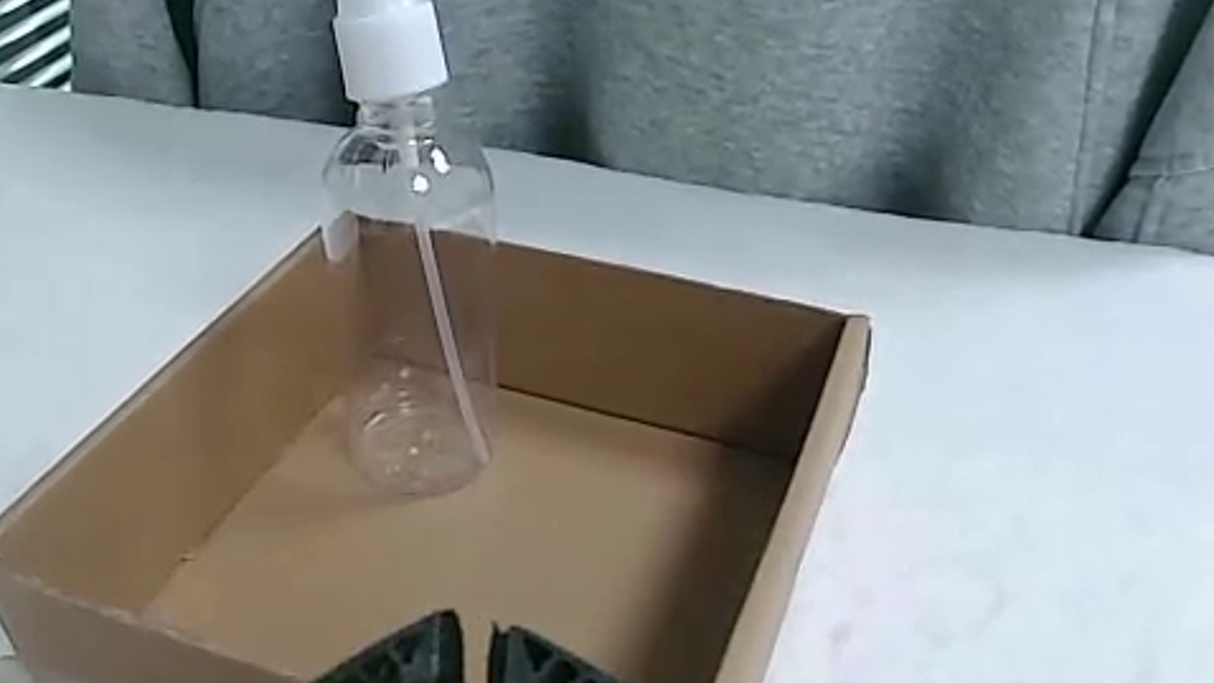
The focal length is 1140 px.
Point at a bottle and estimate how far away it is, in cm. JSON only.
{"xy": [407, 179], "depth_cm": 25.7}
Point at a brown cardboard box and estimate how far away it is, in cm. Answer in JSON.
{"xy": [204, 554], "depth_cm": 29.1}
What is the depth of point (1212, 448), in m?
0.325
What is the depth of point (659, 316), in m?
0.299
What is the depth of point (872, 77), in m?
0.388
